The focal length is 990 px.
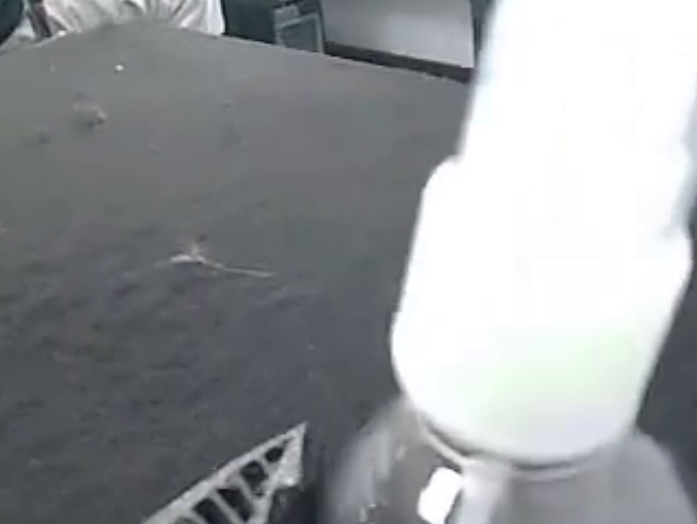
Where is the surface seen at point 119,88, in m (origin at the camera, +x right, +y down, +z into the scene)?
(-0.125, -0.095, 0.555)

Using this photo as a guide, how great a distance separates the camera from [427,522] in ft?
0.35

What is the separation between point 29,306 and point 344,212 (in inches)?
4.63

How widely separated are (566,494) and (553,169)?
0.113ft

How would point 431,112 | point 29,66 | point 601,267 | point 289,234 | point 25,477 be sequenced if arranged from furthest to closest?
1. point 29,66
2. point 431,112
3. point 289,234
4. point 25,477
5. point 601,267

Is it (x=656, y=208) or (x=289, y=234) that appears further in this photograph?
(x=289, y=234)

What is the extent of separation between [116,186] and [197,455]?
197 mm

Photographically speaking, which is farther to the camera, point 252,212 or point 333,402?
point 252,212

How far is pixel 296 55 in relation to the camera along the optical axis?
1.887ft

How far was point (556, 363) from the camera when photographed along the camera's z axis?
3.80 inches

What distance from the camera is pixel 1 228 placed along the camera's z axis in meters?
0.40

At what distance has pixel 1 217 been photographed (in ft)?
1.35

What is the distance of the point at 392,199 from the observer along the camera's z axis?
38.8cm

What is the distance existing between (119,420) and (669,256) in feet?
0.69

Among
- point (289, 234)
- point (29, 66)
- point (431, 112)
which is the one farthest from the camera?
point (29, 66)

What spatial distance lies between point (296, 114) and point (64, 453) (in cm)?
25.6

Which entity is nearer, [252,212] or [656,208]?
[656,208]

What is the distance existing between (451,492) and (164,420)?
0.18 m

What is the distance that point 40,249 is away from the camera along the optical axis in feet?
1.25

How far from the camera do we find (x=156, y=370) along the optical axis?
0.30m

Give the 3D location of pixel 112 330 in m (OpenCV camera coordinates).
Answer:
(-0.075, 0.022, 0.322)

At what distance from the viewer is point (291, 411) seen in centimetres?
27.3

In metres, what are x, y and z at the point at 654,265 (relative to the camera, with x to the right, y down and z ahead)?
(0.030, 0.000, 0.096)
